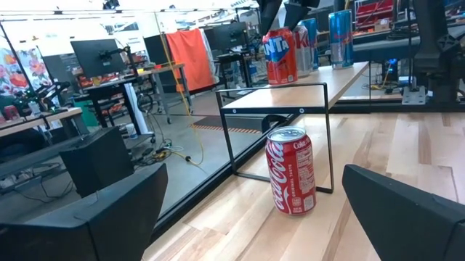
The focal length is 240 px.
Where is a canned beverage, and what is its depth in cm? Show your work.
Pixel: (278, 39)
Endpoints: (266, 58), (295, 54)
Apparent size = sqrt((295 - 266)**2 + (58 - 54)**2) = 29 px
Actual size ~ 6.4 cm
Depth = focal length * actual size / apparent size = 240 * 6.4 / 29 = 53.0 cm
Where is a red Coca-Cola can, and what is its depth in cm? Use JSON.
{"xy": [289, 154], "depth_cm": 30.9}
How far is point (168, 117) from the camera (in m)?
4.637
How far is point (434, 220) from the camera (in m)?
0.064
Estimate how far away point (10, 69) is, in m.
3.226
